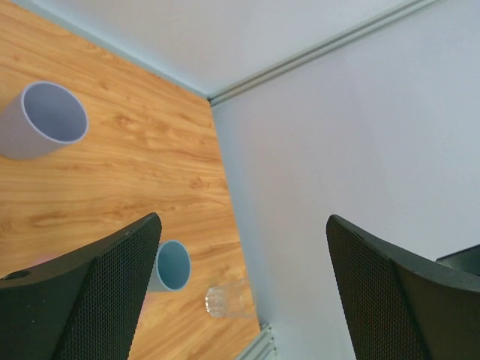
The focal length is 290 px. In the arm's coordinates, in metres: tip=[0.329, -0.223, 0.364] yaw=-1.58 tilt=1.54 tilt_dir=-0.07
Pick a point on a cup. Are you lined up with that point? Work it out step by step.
Cup: at (46, 119)
Spot straight below the gripper: left of the picture
Gap right in the picture ≈ -0.026 m (measured in the arm's xy plane; from this camera angle, the point appears right of the landing spot)
Gap up in the picture ≈ 0.231 m
Picture right, in the arm's axes = (cos(yaw), sin(yaw)) = (cos(-1.58), sin(-1.58)) = (-0.009, -1.000)
Picture up, in the arm's axes = (-sin(yaw), cos(yaw)) = (1.000, -0.009)
Move = gap right × picture right + gap up × picture up = -0.026 × (-0.009, -1.000) + 0.231 × (1.000, -0.009) = (0.231, 0.024) m
New position = tip + move = (0.329, -0.223) + (0.231, 0.024) = (0.560, -0.199) m
Length of the move = √(0.231² + 0.024²) = 0.232 m
Lined up (within 0.02 m)? 0.232 ≥ 0.02, so no
